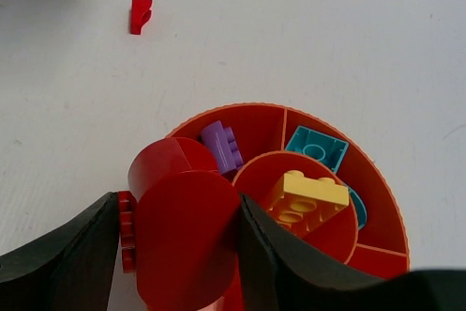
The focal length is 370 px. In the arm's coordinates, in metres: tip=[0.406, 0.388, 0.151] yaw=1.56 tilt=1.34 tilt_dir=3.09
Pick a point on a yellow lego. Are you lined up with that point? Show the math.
Yellow lego: pixel (301, 203)
Where the gripper would land if lowered vertically: (178, 203)
Gap right in the image ≈ 0.064 m
Gap up in the image ≈ 0.012 m
Image right, in the arm's axes = (cos(yaw), sin(yaw)) = (cos(1.56), sin(1.56)) = (0.011, 1.000)
Image up, in the arm's axes = (-sin(yaw), cos(yaw)) = (-1.000, 0.011)
Move = gap right * image right + gap up * image up = 0.064 * (0.011, 1.000) + 0.012 * (-1.000, 0.011) = (-0.011, 0.064) m
New position = tip + move = (0.406, 0.388) + (-0.011, 0.064) = (0.395, 0.452) m
Length of the move = sqrt((-0.011)^2 + 0.064^2) = 0.065 m
Lined up (within 0.02 m)? 0.065 >= 0.02, so no
